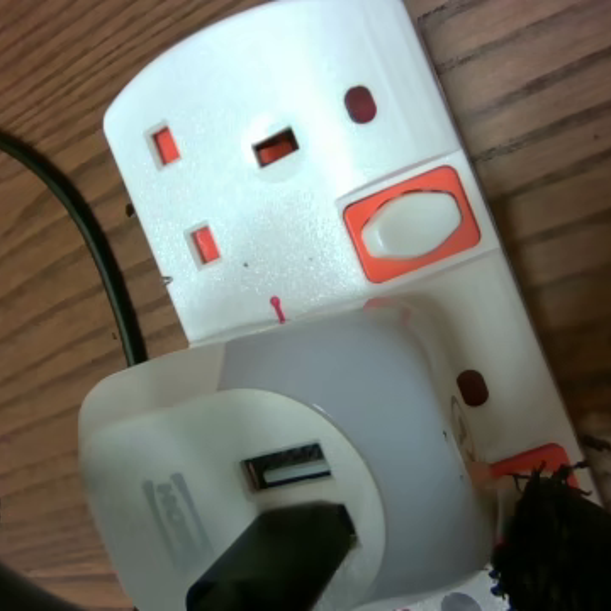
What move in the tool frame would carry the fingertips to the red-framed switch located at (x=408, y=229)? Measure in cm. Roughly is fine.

3cm right, 4cm up and 2cm forward

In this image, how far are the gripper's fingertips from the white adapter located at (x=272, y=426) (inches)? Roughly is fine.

1in

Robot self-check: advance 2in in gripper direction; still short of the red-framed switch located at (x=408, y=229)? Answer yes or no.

no

